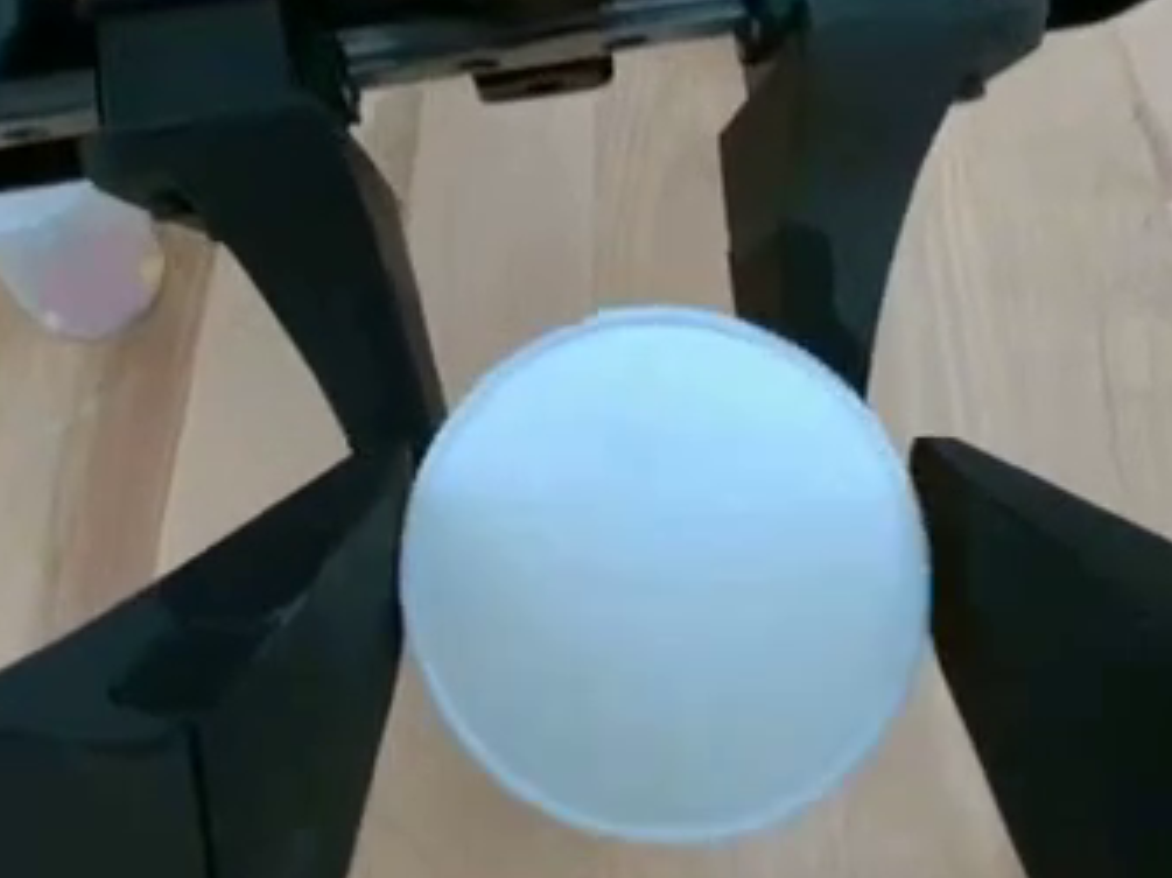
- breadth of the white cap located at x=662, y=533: 0.04 metres
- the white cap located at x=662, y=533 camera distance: 0.10 metres
